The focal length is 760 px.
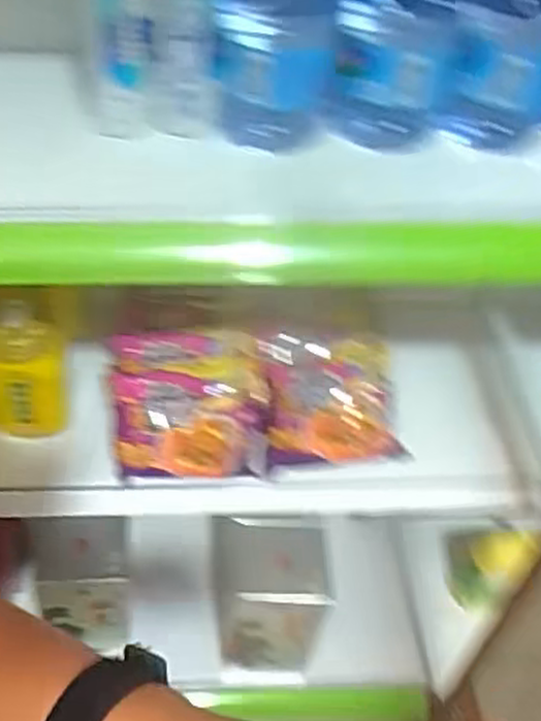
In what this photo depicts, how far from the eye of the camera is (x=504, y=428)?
1255 millimetres

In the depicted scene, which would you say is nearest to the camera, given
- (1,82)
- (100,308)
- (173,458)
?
(1,82)

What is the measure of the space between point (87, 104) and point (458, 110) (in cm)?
34.9

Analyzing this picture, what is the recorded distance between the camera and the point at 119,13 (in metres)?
0.63

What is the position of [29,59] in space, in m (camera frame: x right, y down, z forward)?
(-0.255, -0.320, 0.767)

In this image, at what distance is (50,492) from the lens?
35.73 inches

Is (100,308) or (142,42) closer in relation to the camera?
(142,42)

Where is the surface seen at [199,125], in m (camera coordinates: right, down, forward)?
(-0.066, -0.222, 0.696)

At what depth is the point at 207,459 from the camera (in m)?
0.91

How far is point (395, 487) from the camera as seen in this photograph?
3.110 feet

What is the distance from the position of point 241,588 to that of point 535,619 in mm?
424

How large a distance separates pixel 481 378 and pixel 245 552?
463 millimetres

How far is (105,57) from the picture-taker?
663 millimetres

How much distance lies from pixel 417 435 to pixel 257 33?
31.63 inches

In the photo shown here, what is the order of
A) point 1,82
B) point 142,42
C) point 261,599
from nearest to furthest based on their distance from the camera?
1. point 142,42
2. point 1,82
3. point 261,599

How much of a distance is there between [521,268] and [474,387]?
0.57 meters

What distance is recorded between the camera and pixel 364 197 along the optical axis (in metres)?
0.72

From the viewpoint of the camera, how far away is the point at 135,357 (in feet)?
3.04

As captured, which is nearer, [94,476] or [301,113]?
[301,113]

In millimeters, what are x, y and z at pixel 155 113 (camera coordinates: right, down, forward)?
(-107, -230, 686)

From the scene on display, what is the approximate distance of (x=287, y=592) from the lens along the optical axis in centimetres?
115.7

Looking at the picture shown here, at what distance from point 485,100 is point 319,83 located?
0.15m

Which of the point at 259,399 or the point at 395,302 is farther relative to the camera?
the point at 395,302
